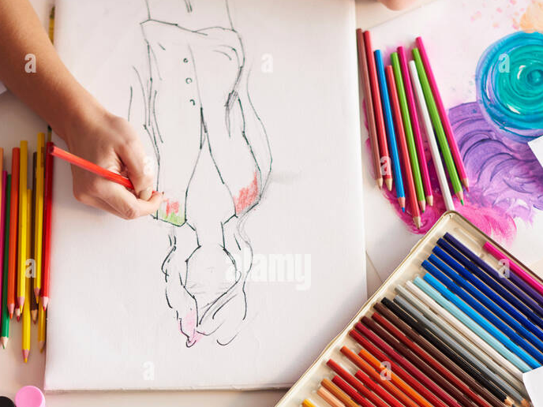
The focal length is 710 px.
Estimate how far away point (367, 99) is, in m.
0.855
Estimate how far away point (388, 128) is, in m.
0.838
